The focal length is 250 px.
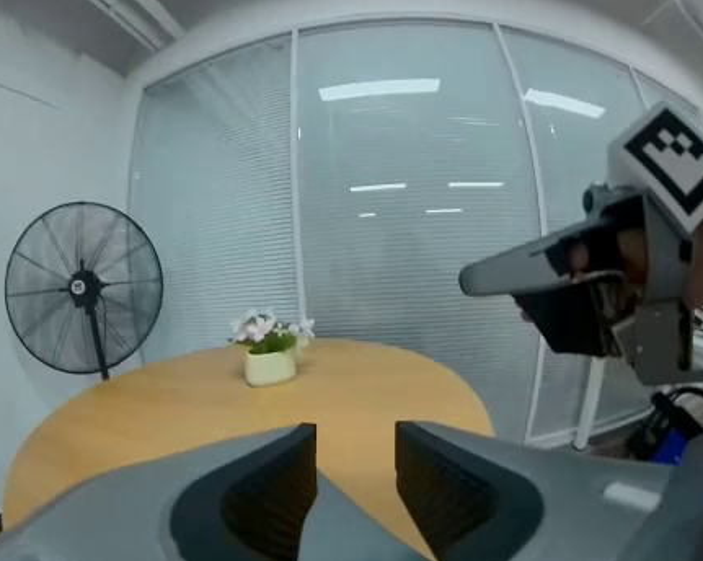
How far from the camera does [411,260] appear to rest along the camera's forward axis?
3.404 ft

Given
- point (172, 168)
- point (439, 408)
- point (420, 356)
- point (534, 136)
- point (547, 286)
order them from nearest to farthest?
point (547, 286), point (439, 408), point (420, 356), point (534, 136), point (172, 168)

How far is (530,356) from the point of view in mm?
981

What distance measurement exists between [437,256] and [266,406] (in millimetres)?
876

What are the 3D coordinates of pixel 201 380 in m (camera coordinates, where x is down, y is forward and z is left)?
(0.258, 0.560, 0.399)

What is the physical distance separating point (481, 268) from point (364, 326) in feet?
3.053

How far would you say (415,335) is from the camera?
3.398 ft

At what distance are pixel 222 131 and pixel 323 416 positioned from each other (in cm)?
139.9

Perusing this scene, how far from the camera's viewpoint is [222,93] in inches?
44.10

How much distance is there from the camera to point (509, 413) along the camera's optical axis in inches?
39.04

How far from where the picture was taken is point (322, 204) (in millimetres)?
1071

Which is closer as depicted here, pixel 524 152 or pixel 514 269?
pixel 514 269

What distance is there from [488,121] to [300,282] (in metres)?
1.171

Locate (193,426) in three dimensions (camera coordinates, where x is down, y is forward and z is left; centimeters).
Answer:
(25.6, 35.2, 28.7)

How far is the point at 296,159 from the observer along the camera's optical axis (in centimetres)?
106.8

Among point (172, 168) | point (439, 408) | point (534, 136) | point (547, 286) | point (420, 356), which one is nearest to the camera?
point (547, 286)

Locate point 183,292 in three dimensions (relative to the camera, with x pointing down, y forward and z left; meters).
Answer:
(0.049, 1.140, 0.871)

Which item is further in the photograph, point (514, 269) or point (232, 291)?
point (232, 291)

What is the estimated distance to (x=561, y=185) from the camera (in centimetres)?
95.9

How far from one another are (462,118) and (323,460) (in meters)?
1.368

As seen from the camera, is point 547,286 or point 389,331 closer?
point 547,286

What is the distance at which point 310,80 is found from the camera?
107.4 centimetres

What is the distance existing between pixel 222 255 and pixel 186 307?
34.9 cm
